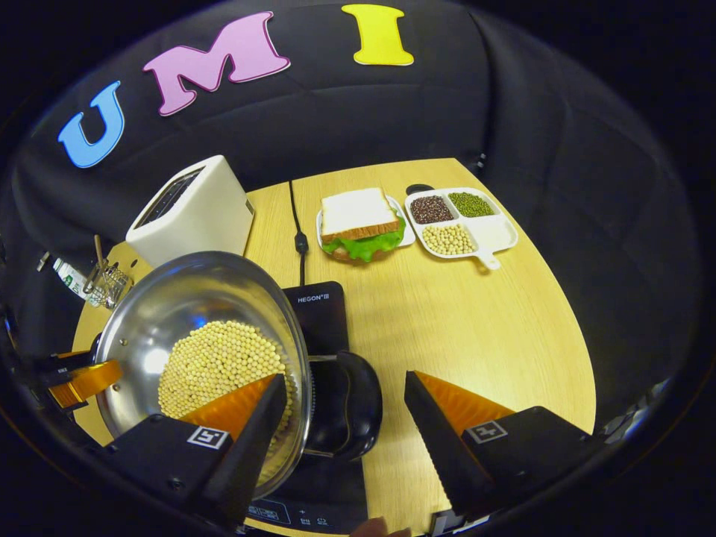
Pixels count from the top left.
shallower of the point at x=249, y=222 and the point at x=218, y=168	point at x=218, y=168
shallower of the point at x=265, y=335 and the point at x=451, y=351	point at x=265, y=335
shallower of the point at x=307, y=117 and the point at x=188, y=171	point at x=188, y=171
measured distance the point at x=451, y=351 to the point at x=218, y=168 (m)	0.456
the point at x=307, y=117 ↔ the point at x=265, y=335 distance (m)	0.619
